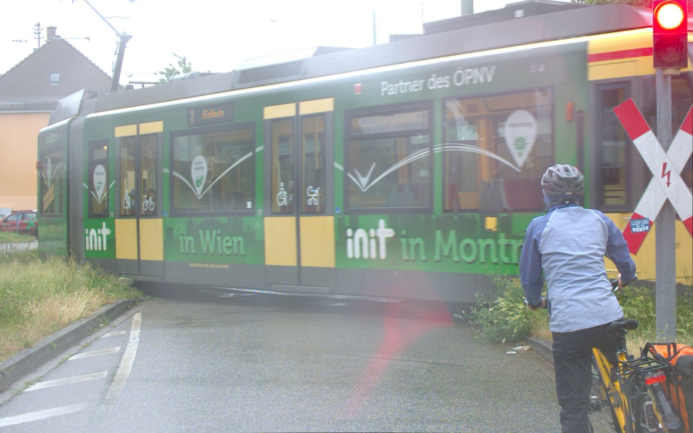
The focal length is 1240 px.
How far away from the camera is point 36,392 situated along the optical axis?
947cm

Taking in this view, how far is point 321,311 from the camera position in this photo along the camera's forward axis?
628 inches

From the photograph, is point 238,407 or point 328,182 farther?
point 328,182

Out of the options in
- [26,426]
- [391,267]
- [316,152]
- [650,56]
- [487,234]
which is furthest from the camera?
[316,152]

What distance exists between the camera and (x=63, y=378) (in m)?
10.4

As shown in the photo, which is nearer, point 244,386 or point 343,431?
point 343,431

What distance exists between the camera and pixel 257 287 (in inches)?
661

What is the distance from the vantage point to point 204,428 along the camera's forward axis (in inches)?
317

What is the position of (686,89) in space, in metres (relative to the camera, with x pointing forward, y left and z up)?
(11.57, -3.20, 1.14)

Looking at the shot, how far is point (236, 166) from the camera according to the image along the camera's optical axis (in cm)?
1716

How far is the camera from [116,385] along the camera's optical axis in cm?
915

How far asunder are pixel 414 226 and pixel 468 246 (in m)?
0.94

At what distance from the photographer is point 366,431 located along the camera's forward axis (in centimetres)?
805

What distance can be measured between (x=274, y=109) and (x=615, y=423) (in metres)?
11.0

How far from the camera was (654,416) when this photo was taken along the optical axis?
5789 mm

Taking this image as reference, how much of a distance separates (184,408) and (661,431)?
419 centimetres

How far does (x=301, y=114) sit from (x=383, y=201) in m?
2.14

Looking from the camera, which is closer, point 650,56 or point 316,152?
point 650,56

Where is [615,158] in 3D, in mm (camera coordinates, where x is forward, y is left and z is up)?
(11871, -2608, 512)

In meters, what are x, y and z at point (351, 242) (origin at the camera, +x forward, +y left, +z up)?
(15.11, -0.09, -0.37)

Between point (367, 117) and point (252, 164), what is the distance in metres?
2.53

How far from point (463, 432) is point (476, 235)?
18.1ft

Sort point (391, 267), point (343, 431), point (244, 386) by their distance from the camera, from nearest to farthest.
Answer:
point (343, 431), point (244, 386), point (391, 267)
